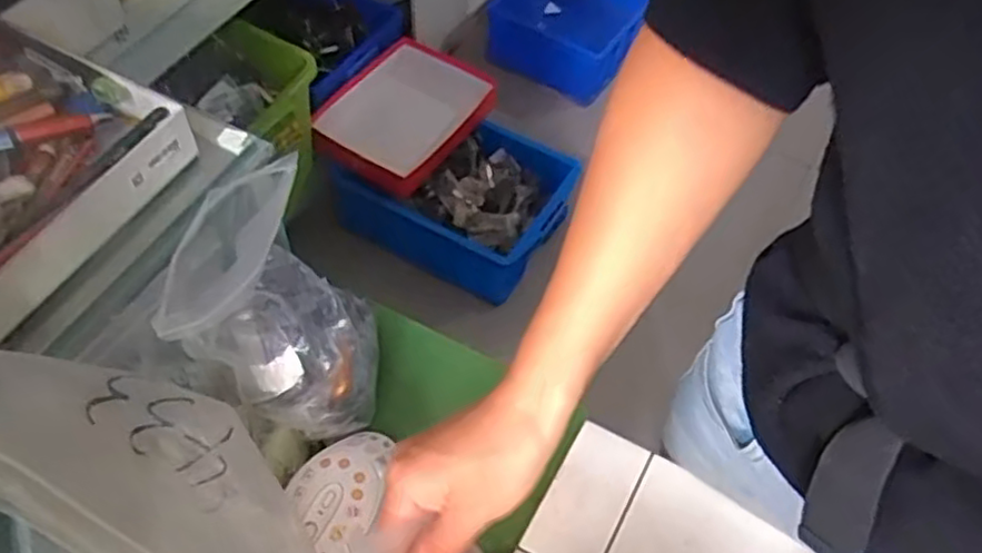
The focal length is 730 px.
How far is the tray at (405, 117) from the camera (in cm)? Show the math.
Opposite edges: (456, 59), (350, 169)
Physical span ≈ 30.3 cm
Span in the image = √((456 − 350)² + (169 − 59)²) = 153 px
Distance = focal length × physical span ÷ span in the image = 730 × 30.3 ÷ 153 = 144.6 cm
